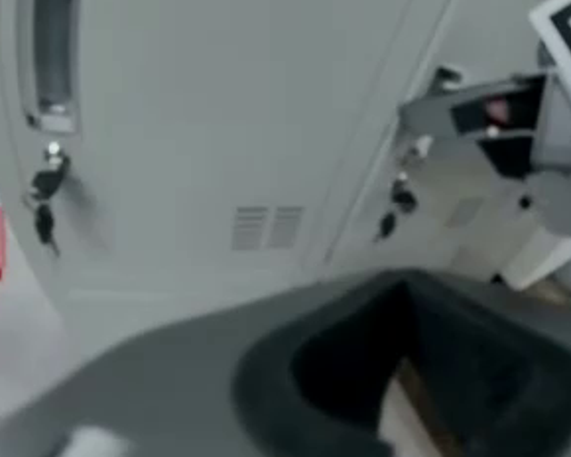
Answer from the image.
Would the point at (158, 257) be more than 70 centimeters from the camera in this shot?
No
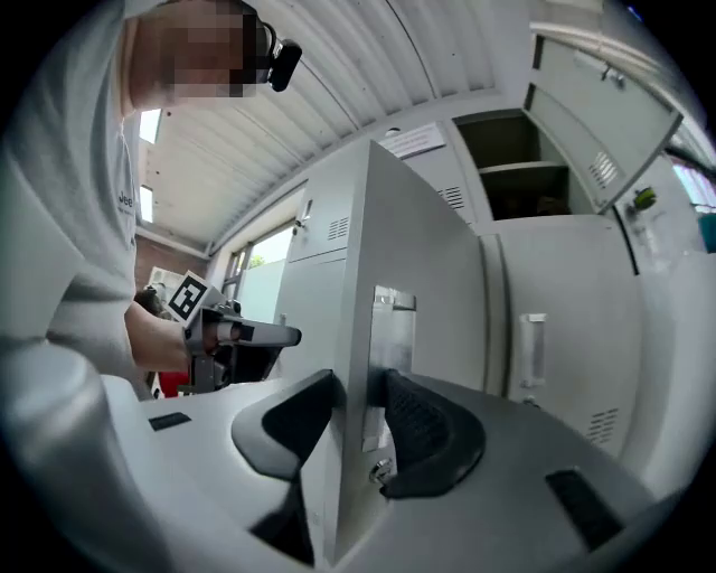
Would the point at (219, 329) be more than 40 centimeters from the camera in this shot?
No
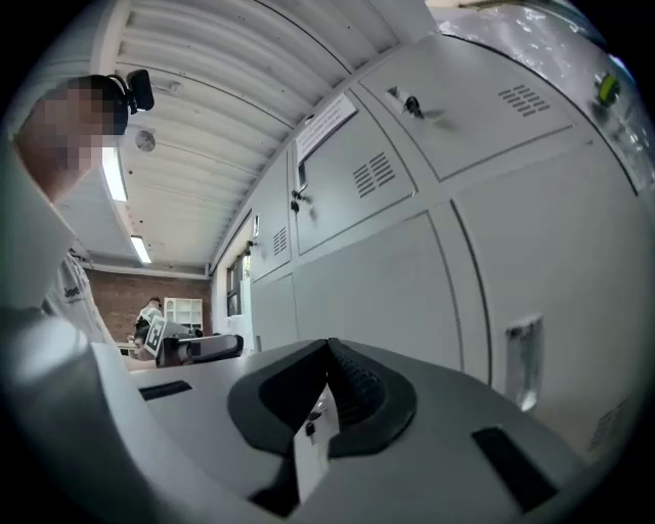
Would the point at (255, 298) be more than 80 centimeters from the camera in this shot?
No
